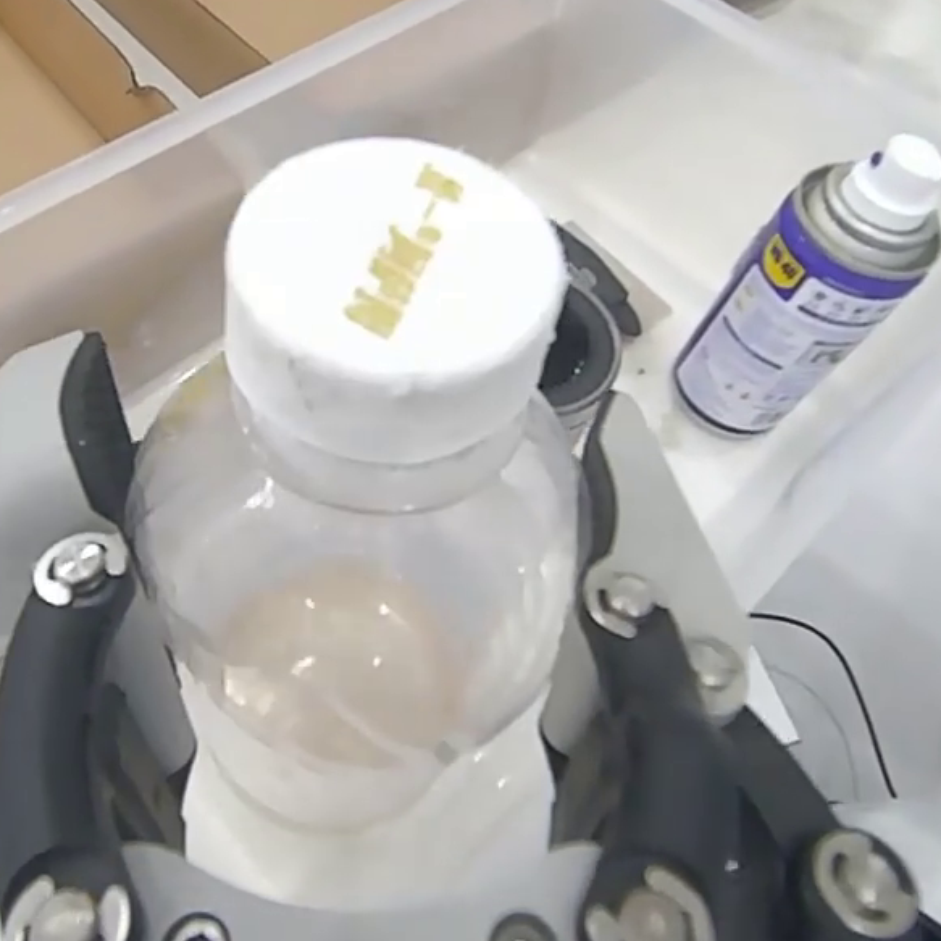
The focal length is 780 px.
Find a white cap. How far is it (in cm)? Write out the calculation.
Position in the image: (394, 286)
Edge pixels: (226, 300), (560, 300)
Span in pixels = 560 − 226 = 334 px
Physical span ≈ 3.4 cm
Distance = focal length × physical span ÷ span in pixels = 780 × 3.4 ÷ 334 = 7.9 cm
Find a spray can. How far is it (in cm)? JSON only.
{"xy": [853, 239], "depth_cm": 20.9}
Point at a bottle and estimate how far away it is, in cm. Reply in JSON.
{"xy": [351, 523], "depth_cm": 9.2}
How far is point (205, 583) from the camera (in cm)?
9.7
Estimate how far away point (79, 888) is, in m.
0.06
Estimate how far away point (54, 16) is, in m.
0.33
